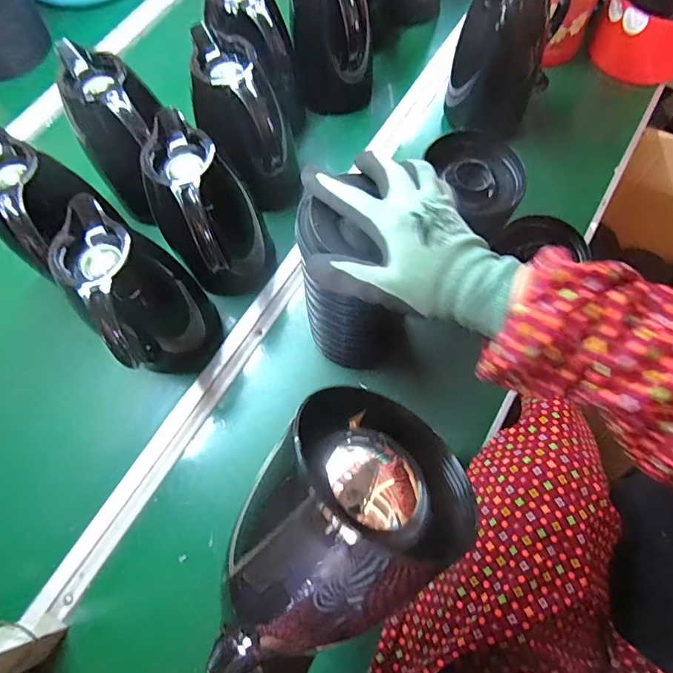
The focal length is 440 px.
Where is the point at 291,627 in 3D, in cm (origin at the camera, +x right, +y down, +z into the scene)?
(-3.1, 20.5, 29.9)

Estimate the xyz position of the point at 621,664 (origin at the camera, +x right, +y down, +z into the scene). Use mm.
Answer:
(265, 305, 375)

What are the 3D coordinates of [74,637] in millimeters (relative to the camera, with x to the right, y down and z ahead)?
(-292, 338, 488)

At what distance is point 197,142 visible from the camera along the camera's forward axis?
49.8 centimetres

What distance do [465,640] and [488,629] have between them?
0.022 meters

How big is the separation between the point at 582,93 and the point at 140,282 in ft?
2.742

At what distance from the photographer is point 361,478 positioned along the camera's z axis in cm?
28.4

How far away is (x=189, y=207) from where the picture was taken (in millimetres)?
464

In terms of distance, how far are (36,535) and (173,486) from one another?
304mm

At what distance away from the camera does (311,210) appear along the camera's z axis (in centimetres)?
35.4

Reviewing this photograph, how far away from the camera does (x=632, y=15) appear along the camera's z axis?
688 mm

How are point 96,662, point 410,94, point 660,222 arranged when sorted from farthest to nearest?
point 660,222 → point 410,94 → point 96,662

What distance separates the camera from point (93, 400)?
839 millimetres

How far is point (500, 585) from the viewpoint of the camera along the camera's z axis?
37.1 cm

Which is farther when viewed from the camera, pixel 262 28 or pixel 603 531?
pixel 262 28

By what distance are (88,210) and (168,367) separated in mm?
220

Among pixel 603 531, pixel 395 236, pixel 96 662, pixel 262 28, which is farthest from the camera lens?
pixel 262 28

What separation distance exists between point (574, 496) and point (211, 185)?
0.497 metres

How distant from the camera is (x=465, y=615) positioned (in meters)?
0.374

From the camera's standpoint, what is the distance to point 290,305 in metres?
0.627

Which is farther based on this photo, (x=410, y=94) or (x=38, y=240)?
(x=410, y=94)

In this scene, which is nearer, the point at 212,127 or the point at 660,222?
the point at 212,127

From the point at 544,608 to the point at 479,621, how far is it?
0.188 feet
